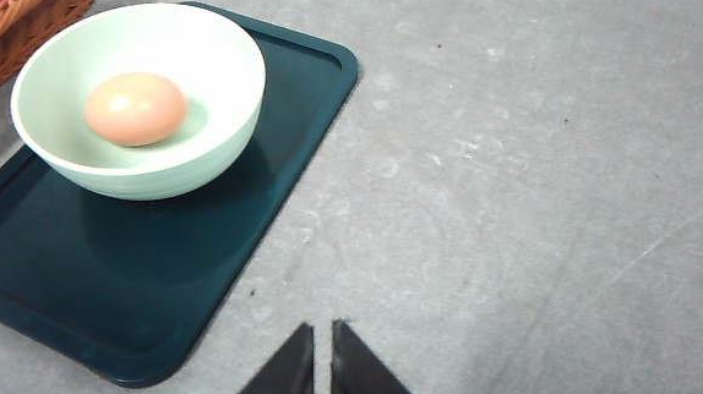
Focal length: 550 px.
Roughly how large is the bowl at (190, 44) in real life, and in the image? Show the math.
Actual span ≈ 12.5 cm
Edge pixels: (11, 101), (260, 101)
Span in the image = 260 − 11 = 249 px
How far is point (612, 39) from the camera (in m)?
0.42
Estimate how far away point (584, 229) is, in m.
0.32
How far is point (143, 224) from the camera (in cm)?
31.8
